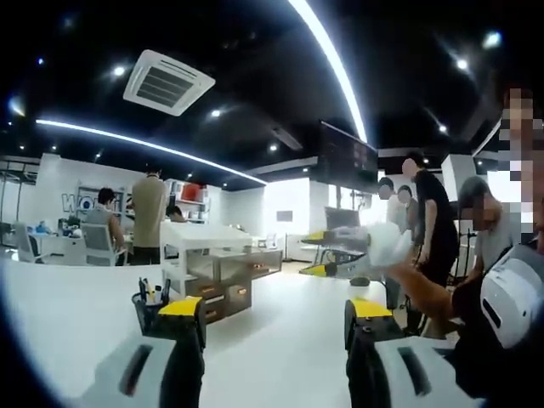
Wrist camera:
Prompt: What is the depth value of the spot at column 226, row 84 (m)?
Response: 1.94 m.

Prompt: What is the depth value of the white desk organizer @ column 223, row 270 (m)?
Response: 0.29 m.

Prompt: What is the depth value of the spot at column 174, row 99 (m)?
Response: 1.54 m.

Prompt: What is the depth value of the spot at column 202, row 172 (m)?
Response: 5.09 m.

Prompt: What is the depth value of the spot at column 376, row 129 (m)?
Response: 2.66 m.

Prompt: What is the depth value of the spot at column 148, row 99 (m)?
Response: 1.39 m.

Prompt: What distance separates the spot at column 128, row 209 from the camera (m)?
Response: 3.45 m.

